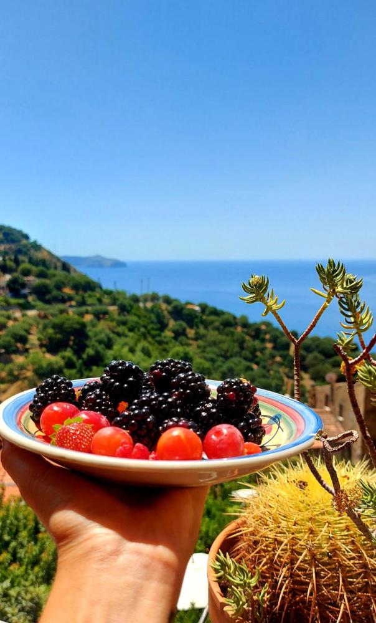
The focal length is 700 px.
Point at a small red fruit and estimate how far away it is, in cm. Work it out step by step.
Pixel: (179, 445)
Edge pixels: (157, 445), (202, 445)
Apparent size = 202 - 157 = 45 px
True size ≈ 2.8 cm
Distance from the camera = focal length * true size / apparent size = 700 * 2.8 / 45 = 43.6 cm
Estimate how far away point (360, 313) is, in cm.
41.8
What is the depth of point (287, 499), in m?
0.538
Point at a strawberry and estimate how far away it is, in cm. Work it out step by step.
Pixel: (75, 437)
Edge pixels: (54, 437), (93, 436)
Apparent size = sqrt((93 - 54)^2 + (437 - 436)^2) = 39 px
True size ≈ 2.5 cm
Distance from the camera = focal length * true size / apparent size = 700 * 2.5 / 39 = 44.9 cm
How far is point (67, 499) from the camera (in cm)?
43.5
